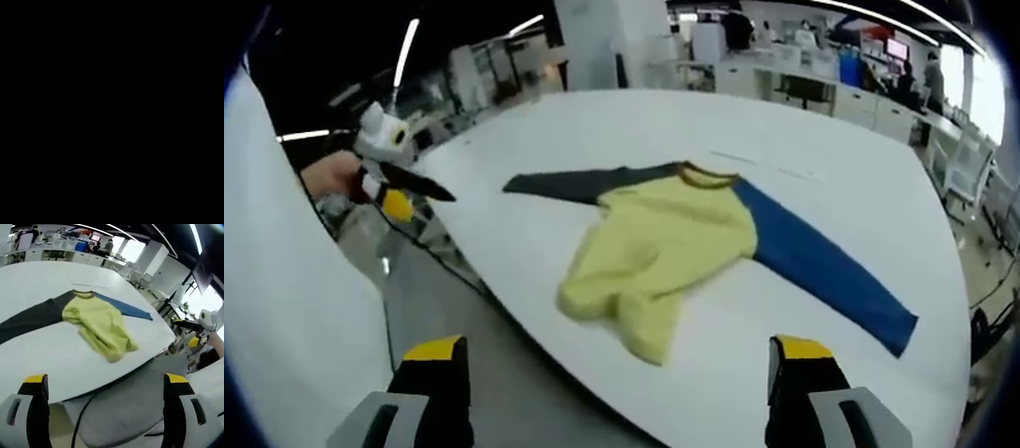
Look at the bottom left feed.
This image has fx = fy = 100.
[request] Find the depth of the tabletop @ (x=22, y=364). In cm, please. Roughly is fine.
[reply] 18 cm
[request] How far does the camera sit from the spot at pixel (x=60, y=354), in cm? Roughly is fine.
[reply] 26 cm
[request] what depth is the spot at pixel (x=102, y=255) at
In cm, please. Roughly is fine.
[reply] 208 cm
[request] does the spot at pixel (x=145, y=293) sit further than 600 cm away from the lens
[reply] No
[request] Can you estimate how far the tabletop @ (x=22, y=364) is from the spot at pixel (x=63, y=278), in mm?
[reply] 587 mm
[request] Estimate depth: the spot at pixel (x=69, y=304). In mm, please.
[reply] 388 mm
